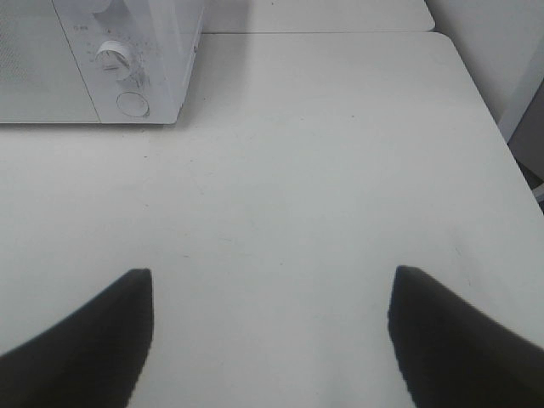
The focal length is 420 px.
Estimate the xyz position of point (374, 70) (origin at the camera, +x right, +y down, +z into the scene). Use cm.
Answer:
(15.0, -17.2, 62.4)

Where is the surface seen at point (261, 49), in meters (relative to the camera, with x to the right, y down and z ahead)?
(-0.017, -0.215, 0.662)

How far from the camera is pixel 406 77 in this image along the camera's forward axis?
2.006 ft

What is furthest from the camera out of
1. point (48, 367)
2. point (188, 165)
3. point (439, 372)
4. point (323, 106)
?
point (323, 106)

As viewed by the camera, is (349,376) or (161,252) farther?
(161,252)

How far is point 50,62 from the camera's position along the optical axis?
461mm

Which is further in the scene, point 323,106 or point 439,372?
point 323,106

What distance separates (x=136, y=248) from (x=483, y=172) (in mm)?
387

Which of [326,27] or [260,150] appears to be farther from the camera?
[326,27]

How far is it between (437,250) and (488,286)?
0.172ft

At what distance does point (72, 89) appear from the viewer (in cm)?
48.7

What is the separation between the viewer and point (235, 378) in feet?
1.113

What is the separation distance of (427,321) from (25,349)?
0.082 meters

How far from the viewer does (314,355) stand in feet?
1.144

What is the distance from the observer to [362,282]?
1.287 ft

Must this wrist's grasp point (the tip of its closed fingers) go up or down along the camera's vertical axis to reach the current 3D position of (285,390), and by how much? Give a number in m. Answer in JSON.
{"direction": "down", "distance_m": 0.126}

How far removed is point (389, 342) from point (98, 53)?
0.387 meters

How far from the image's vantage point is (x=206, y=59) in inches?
25.43

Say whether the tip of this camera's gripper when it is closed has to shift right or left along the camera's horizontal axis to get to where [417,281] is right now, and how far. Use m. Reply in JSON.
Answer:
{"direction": "right", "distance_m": 0.036}

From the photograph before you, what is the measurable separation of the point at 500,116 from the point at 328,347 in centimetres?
40.4

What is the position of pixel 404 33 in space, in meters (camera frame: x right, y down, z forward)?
(0.213, -0.249, 0.691)

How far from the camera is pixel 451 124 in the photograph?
1.778 ft

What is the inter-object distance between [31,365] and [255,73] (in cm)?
58.4

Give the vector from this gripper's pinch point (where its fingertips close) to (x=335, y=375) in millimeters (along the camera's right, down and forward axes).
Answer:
(50, 117, 218)

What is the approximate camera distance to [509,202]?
456 millimetres

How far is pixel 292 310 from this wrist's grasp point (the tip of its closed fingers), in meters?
0.267

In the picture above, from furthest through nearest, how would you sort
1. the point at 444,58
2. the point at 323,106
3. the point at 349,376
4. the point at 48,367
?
the point at 444,58 > the point at 323,106 > the point at 349,376 > the point at 48,367
